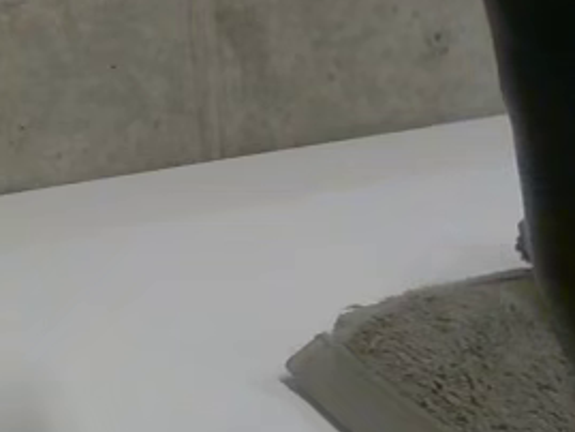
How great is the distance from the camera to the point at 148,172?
0.671 meters

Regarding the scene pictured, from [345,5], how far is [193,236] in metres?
0.300

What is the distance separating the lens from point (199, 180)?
0.639 m

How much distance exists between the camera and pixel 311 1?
0.705m

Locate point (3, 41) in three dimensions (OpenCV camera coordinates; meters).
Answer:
(-0.214, -0.132, 0.609)

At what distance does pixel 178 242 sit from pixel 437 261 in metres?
0.151

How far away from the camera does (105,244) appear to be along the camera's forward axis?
504mm

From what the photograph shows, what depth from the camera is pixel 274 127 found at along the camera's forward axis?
71.7cm

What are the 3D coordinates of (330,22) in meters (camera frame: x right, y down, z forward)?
(0.033, -0.162, 0.716)

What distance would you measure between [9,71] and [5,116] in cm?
3.4

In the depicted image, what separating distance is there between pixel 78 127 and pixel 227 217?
0.590 ft

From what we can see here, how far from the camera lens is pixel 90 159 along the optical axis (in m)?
0.656

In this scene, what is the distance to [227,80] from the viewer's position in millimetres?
690

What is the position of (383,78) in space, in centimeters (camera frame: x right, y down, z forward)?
(8.0, -12.0, 74.9)

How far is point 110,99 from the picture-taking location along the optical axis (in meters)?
0.652

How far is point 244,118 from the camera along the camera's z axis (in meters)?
0.704
